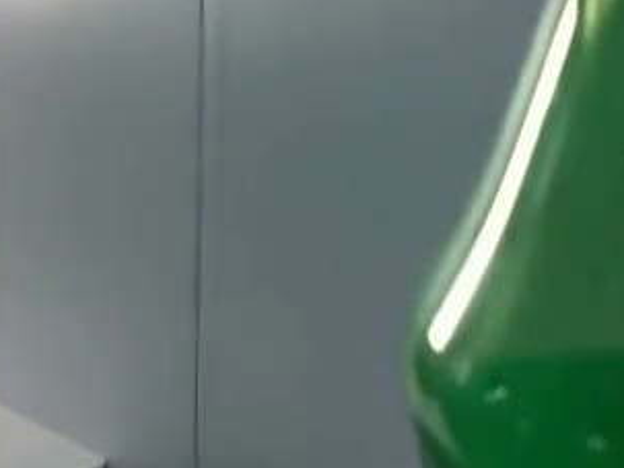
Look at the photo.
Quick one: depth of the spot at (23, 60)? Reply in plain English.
From the lens, the spot at (23, 60) is about 1116 millimeters away.

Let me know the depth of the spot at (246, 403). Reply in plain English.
The spot at (246, 403) is at a depth of 848 millimeters.

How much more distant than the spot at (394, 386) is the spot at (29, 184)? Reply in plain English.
Along the optical axis, the spot at (29, 184) is offset behind the spot at (394, 386) by 392 millimeters.

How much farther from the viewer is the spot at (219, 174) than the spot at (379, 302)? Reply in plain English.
Behind the spot at (379, 302), at a greater camera distance, sits the spot at (219, 174), by 135 millimeters.

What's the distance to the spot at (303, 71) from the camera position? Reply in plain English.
The range from the camera to the spot at (303, 71) is 791 millimeters.

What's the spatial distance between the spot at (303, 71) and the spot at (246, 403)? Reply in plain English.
A string stretched from the spot at (303, 71) to the spot at (246, 403) would measure 228 millimeters.

